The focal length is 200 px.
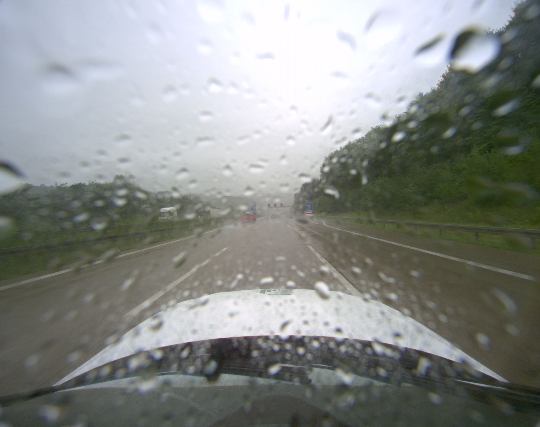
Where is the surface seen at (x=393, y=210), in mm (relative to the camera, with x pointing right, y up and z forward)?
(14531, 165, 24550)

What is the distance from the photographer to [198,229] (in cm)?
1872

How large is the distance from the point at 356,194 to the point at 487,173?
27.8 metres

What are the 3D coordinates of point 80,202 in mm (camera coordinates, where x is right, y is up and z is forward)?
(-30652, 1585, 32066)

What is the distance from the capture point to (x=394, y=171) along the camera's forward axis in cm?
3403

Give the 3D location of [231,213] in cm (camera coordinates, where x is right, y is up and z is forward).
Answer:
(-801, -20, 3831)

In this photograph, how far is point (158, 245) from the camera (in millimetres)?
10069

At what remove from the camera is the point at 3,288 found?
440 centimetres

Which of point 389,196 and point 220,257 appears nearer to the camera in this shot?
point 220,257

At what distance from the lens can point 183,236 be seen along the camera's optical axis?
14.7m

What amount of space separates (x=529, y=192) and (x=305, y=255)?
17.5 m

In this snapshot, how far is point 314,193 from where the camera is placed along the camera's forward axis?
3011 inches

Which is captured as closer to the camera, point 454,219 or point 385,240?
point 385,240

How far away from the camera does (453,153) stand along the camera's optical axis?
22668 mm

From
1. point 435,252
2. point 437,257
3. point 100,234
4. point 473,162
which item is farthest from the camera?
point 473,162

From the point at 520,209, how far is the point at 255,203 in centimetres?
6874

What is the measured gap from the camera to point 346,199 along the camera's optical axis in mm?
44404

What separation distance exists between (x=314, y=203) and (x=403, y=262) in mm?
72124

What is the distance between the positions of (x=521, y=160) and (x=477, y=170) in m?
2.74

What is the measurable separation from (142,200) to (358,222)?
47.5 metres

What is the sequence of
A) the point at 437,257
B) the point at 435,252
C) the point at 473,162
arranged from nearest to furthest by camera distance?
the point at 437,257 < the point at 435,252 < the point at 473,162

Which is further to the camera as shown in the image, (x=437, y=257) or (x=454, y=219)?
(x=454, y=219)

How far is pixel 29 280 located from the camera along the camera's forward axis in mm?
5766
